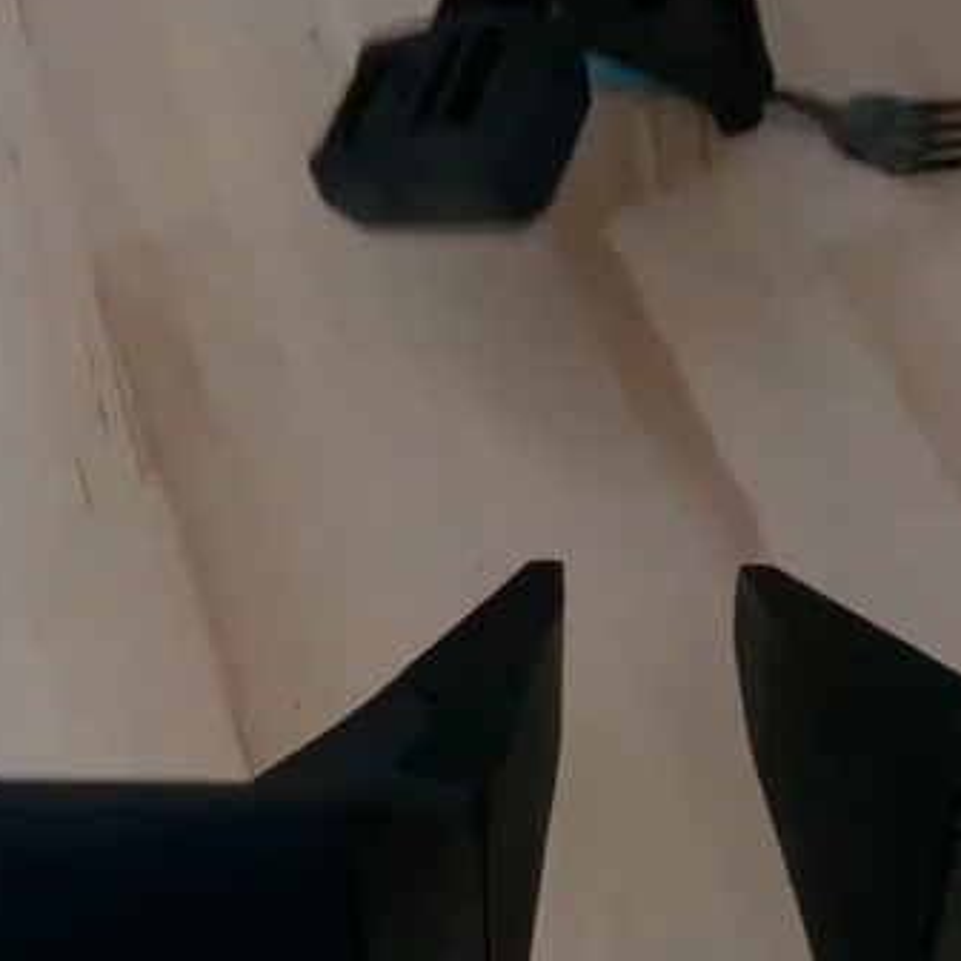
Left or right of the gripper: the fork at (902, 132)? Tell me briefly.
To center on the fork at (902, 132), the arm must translate right.
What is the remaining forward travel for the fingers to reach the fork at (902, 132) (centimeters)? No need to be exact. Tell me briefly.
To be level with the fork at (902, 132), the gripper must still advance 17 cm.
